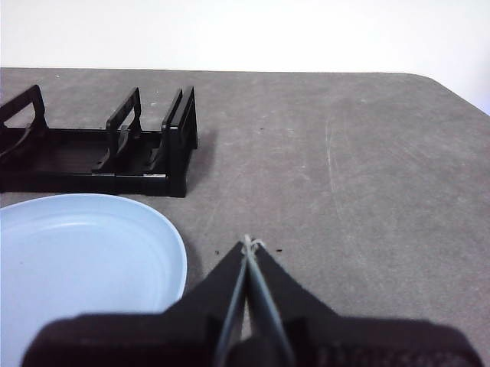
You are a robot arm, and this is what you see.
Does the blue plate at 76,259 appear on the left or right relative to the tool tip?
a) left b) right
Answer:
a) left
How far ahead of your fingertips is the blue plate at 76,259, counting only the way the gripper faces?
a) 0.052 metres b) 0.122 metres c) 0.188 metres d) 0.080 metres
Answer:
b) 0.122 metres
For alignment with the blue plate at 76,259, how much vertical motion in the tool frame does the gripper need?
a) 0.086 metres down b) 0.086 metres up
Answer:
a) 0.086 metres down
